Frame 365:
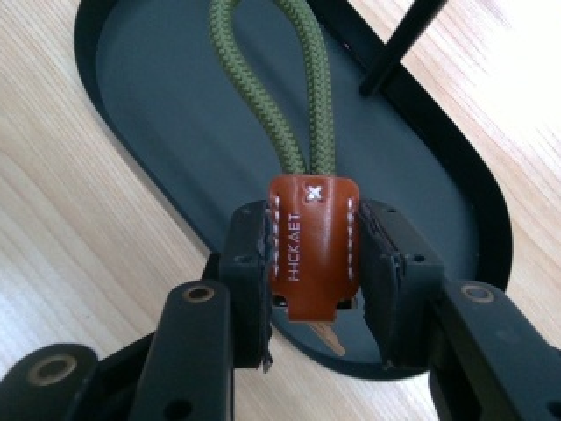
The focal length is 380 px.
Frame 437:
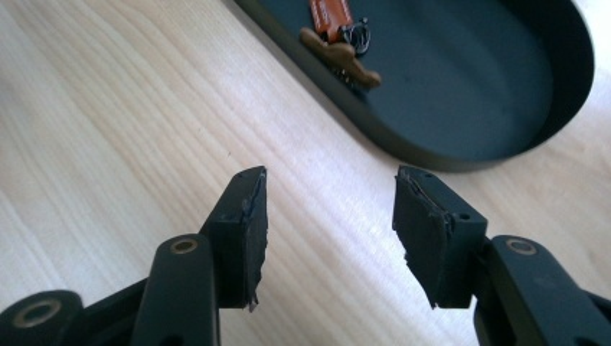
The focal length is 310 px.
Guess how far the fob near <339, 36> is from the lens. 0.213 m
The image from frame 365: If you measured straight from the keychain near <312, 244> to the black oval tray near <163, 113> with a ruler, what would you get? 0.176 m
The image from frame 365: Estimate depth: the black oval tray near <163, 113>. 0.236 m
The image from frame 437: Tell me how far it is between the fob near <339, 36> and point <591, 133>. 0.178 m
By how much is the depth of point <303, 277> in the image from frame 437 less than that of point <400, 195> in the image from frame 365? 0.061 m
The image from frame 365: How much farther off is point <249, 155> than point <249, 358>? 0.160 m
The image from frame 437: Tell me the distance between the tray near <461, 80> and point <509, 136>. 0.048 m
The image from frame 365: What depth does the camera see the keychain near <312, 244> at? 0.096 m
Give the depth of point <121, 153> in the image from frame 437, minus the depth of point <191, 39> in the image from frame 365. -0.044 m
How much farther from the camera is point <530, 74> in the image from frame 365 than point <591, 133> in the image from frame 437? 0.060 m
